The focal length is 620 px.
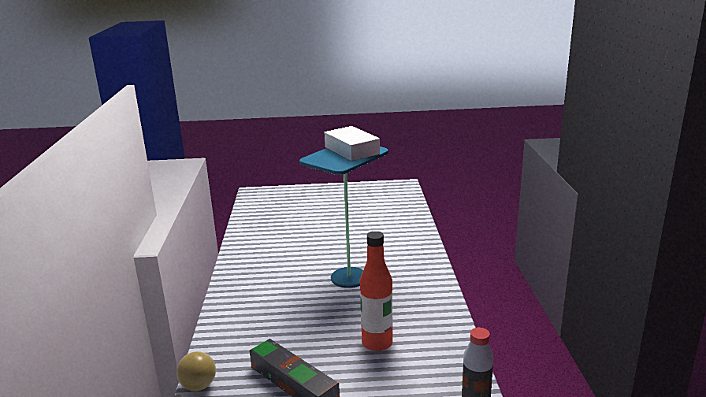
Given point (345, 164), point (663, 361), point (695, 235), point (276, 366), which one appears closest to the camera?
point (276, 366)

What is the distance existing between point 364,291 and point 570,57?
1.46 m

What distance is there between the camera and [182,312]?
6.509 ft

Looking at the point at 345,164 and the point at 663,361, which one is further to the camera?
the point at 663,361

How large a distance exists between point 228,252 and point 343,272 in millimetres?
318

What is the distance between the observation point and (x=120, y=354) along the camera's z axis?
62.71 inches

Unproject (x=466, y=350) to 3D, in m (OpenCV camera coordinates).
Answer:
(0.181, 0.245, 0.993)

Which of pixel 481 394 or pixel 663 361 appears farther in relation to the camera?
pixel 663 361

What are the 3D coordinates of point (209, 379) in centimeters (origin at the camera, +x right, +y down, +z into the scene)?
(-24.6, 31.1, 106.6)

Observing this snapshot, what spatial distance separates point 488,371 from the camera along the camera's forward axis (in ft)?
3.23

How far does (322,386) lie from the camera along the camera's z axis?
1.02m

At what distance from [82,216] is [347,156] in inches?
24.46

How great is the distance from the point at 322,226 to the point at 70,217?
62.6 cm

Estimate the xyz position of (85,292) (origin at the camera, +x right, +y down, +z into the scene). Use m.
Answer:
(-0.599, 0.211, 1.388)

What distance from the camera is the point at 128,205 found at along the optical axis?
1.70 metres

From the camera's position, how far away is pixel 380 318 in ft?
3.75

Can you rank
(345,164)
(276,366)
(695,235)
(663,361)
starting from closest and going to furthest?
(276,366) → (345,164) → (695,235) → (663,361)

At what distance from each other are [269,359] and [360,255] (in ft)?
1.56

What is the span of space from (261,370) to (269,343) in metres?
0.05

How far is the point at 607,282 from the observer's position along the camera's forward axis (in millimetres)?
1978

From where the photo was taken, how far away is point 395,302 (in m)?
1.32

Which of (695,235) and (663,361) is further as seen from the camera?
(663,361)

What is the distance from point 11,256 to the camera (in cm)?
107.8
